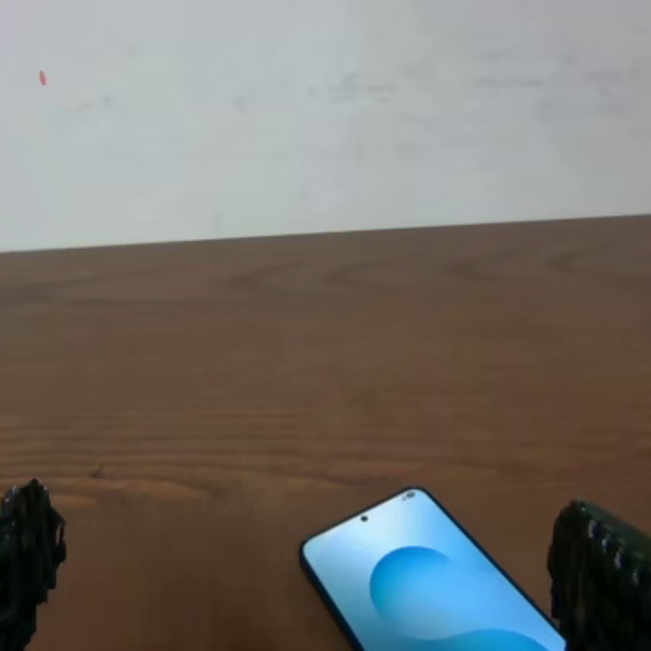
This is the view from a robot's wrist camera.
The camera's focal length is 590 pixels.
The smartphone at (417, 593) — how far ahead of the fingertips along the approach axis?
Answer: In the pointing direction, the distance still to close between the jaws and the smartphone at (417, 593) is 10.6 cm.
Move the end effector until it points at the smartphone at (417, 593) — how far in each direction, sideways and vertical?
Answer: Lining the jaws up with the smartphone at (417, 593) requires a translation of 5.0 cm right and 14.3 cm down.
